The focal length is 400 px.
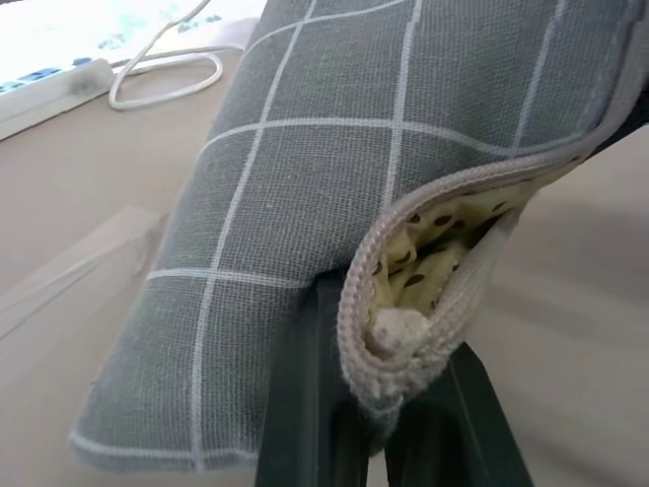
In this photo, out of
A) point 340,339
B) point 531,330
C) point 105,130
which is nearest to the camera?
point 340,339

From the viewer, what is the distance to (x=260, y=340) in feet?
0.273

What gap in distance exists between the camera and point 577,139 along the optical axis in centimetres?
8.7

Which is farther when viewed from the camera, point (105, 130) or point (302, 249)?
point (105, 130)

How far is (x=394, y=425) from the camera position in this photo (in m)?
0.060

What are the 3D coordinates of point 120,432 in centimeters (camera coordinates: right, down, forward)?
(-4.3, 4.0, 8.3)

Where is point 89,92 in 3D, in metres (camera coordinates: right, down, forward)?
(-0.246, -0.158, 0.414)

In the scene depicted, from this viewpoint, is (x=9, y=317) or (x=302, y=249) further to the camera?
(x=9, y=317)

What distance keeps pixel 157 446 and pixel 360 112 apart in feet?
0.276

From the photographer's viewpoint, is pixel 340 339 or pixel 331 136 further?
pixel 331 136

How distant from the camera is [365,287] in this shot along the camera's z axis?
0.067m

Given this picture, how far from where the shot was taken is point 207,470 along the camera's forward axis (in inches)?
3.25

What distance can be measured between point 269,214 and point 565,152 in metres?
0.065

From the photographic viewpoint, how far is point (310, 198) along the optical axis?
88 mm

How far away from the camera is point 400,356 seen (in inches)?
2.31

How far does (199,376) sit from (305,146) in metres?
0.055

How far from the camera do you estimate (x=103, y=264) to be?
204 millimetres

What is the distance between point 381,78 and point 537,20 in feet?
0.120

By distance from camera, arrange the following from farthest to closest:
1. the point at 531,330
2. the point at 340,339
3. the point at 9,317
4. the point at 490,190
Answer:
the point at 9,317 → the point at 531,330 → the point at 490,190 → the point at 340,339

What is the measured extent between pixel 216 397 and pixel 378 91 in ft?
0.247

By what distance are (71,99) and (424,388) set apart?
46.7 cm

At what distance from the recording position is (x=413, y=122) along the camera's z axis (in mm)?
88

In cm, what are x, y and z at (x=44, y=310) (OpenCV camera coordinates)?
(-12.9, 3.1, 18.2)
